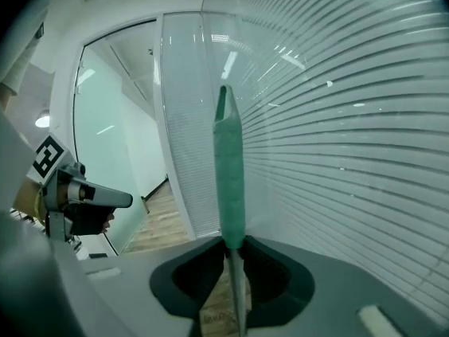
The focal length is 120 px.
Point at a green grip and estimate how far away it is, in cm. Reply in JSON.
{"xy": [229, 168], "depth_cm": 8.5}
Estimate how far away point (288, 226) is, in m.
0.362
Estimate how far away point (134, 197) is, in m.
1.503
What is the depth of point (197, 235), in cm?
104.3
